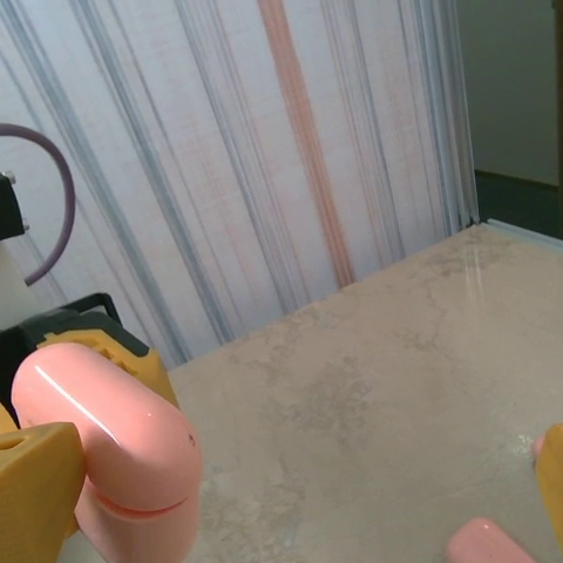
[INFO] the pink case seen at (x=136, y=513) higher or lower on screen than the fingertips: Lower
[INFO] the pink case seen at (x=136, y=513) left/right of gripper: Left
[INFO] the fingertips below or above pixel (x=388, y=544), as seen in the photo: Above
